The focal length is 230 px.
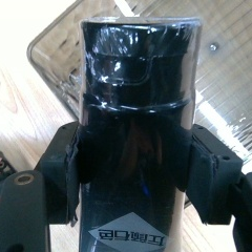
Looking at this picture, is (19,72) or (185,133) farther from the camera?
(19,72)

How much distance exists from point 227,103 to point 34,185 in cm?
19.7

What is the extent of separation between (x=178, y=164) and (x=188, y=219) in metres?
0.158

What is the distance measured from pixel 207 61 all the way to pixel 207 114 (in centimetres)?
5.1

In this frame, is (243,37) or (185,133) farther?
(243,37)

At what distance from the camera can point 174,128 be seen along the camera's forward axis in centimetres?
7.5

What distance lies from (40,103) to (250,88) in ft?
0.684

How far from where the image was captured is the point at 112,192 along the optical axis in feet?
0.260

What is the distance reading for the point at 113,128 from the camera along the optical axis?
0.073m

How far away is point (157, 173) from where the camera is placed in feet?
0.255

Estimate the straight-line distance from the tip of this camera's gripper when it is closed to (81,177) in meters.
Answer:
0.034

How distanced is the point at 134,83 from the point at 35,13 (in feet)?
0.782

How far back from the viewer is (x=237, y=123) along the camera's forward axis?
214 millimetres

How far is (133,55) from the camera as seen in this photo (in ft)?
0.210

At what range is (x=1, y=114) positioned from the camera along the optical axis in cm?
25.2

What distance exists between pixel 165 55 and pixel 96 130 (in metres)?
0.032

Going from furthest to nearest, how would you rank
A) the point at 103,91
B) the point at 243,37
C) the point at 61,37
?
the point at 243,37 → the point at 61,37 → the point at 103,91

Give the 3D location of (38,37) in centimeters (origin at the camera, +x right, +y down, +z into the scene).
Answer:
(-6.5, -6.6, 16.5)

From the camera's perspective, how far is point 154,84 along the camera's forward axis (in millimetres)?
68

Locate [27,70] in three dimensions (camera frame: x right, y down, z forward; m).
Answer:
(-0.110, -0.062, 0.248)

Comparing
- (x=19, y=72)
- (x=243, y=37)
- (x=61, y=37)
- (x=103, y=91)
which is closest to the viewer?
(x=103, y=91)

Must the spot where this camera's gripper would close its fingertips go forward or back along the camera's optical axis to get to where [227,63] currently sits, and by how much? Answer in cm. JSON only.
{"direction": "forward", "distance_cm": 10.5}

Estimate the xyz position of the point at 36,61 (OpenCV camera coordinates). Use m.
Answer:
(-0.069, -0.049, 0.169)

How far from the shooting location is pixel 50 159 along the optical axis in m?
0.071

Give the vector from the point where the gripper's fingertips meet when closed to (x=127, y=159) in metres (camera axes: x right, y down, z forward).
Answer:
(-0.001, 0.002, -0.037)

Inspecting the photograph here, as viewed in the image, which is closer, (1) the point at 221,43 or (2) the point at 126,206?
(2) the point at 126,206

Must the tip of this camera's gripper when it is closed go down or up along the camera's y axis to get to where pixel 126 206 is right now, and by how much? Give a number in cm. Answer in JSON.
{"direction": "down", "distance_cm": 2.0}
